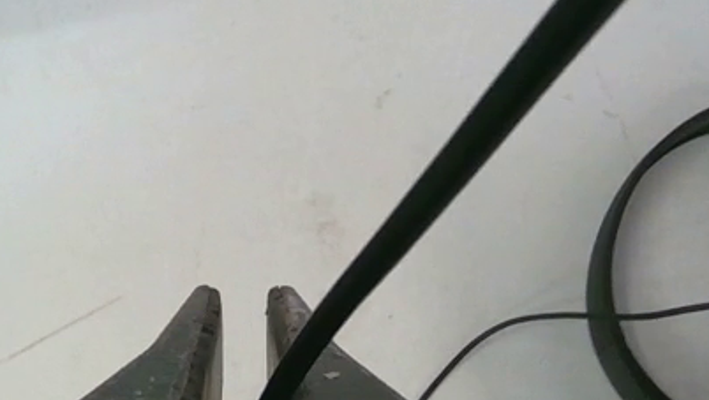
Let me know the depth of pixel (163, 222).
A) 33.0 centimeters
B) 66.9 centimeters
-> A) 33.0 centimeters
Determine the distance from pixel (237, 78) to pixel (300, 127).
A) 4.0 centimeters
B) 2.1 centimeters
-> A) 4.0 centimeters
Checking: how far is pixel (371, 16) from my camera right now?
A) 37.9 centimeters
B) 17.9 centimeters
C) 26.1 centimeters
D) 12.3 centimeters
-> A) 37.9 centimeters
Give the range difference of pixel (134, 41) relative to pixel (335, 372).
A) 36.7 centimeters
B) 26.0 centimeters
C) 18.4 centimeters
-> B) 26.0 centimeters
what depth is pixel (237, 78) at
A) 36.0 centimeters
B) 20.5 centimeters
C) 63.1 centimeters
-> A) 36.0 centimeters
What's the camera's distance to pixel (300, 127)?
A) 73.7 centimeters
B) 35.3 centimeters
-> B) 35.3 centimeters
